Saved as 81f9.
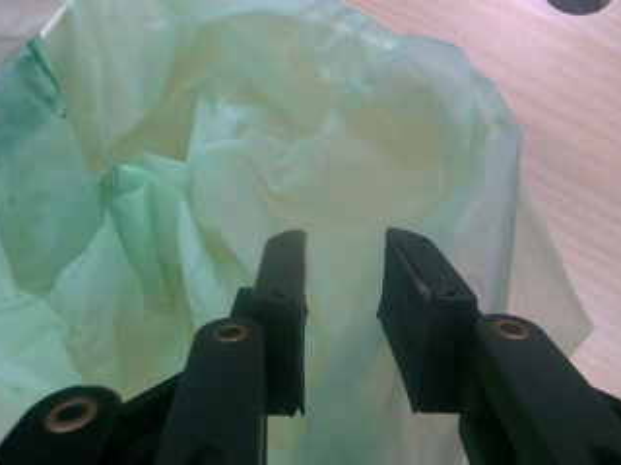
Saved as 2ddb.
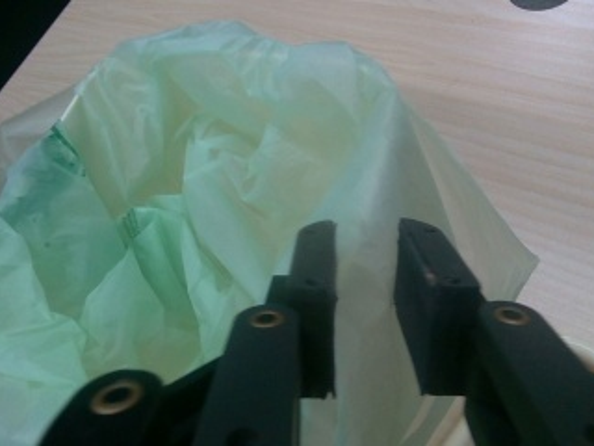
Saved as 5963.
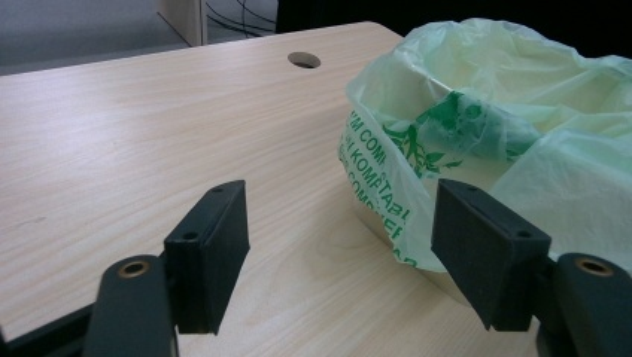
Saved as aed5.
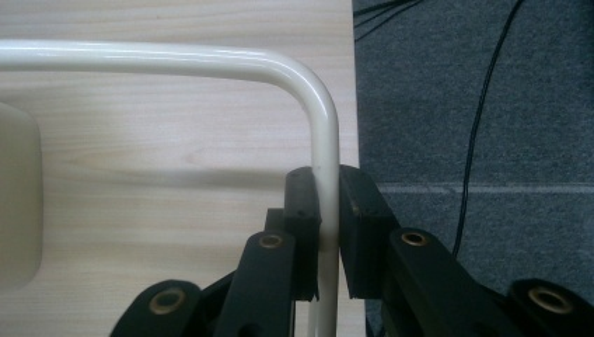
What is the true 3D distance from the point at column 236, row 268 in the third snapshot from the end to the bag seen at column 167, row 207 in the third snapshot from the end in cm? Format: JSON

{"result_cm": 6}

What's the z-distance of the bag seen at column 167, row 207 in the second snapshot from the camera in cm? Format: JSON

{"result_cm": 21}

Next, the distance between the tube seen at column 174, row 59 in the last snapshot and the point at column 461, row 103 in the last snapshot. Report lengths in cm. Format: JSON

{"result_cm": 92}

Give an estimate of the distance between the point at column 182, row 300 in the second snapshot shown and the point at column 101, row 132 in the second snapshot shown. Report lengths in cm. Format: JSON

{"result_cm": 9}

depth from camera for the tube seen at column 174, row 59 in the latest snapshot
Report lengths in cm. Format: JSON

{"result_cm": 9}

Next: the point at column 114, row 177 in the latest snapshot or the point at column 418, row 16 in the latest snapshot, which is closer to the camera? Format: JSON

{"result": "point at column 114, row 177 in the latest snapshot"}

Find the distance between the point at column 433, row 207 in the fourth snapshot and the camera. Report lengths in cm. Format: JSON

{"result_cm": 81}

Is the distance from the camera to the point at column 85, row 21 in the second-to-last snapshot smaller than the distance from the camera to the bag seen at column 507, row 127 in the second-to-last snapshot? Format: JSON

{"result": false}

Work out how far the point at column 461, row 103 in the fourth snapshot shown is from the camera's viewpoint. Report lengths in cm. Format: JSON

{"result_cm": 85}

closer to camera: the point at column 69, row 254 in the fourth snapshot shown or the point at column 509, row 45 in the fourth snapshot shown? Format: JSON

{"result": "point at column 69, row 254 in the fourth snapshot shown"}

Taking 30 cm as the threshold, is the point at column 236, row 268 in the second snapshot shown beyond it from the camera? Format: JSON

{"result": false}

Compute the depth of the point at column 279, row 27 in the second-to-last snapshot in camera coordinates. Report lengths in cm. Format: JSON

{"result_cm": 166}

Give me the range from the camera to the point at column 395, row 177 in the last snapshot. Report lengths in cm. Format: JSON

{"result_cm": 83}

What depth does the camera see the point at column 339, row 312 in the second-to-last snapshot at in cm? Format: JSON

{"result_cm": 23}

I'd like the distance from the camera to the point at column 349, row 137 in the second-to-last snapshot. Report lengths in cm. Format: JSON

{"result_cm": 22}

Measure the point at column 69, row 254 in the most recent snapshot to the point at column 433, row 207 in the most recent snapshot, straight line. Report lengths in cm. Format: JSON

{"result_cm": 79}

